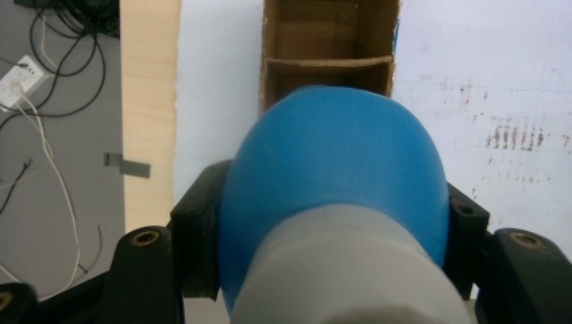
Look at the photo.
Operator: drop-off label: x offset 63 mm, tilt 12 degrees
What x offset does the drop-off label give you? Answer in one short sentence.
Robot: The x offset is 63 mm.
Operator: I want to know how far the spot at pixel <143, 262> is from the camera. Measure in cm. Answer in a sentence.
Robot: The camera sees the spot at pixel <143, 262> at a depth of 6.1 centimetres.
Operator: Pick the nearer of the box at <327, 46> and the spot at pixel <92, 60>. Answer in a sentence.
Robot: Of the box at <327, 46> and the spot at pixel <92, 60>, the lower depth value goes to the box at <327, 46>.
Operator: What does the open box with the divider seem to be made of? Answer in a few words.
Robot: Brown cardboard.
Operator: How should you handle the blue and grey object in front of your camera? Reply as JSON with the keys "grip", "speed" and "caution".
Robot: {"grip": "firm and even on both sides, without squeezing hard", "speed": "slow", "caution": "its rounded surface could slip, so keep it steady"}
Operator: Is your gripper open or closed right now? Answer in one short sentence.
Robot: Your gripper is partly open, with its fingers held apart around the blue object.
